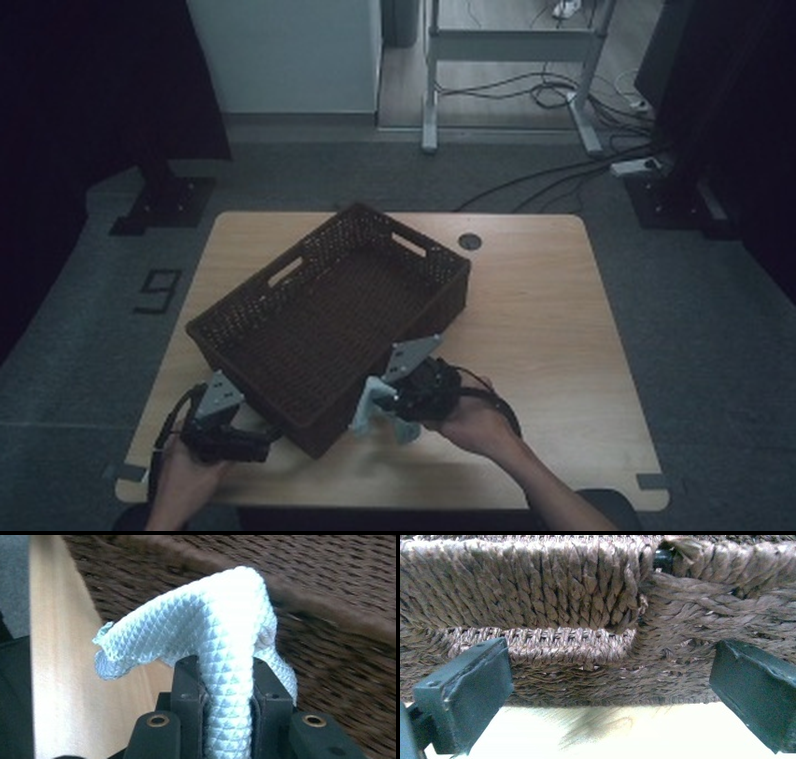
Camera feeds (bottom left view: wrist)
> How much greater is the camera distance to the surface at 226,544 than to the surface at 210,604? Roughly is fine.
8 in
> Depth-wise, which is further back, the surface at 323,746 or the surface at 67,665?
The surface at 67,665
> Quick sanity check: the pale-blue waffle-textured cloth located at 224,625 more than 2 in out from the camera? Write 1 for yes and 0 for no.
1
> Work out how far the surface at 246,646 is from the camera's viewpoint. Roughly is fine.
3 in
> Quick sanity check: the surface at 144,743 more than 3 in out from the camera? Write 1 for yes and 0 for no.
0
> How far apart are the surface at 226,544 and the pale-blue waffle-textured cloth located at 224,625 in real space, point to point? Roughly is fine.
9 in
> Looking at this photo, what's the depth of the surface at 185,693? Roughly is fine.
3 in
